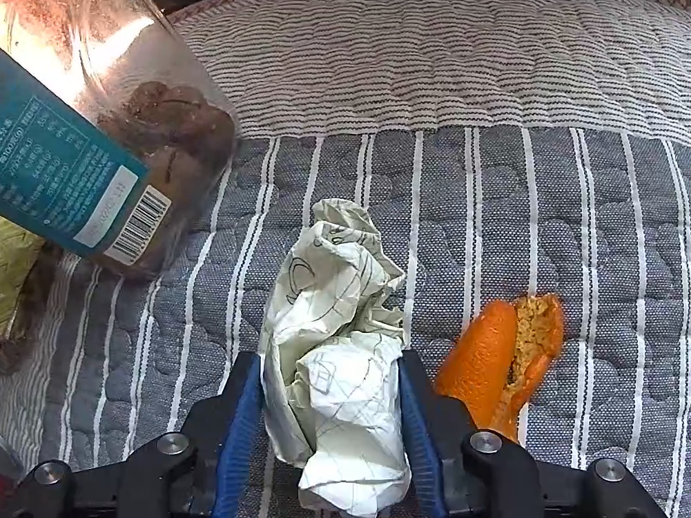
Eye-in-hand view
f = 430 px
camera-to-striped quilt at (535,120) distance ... 6 in.
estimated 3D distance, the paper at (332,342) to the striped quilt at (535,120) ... 5 in.
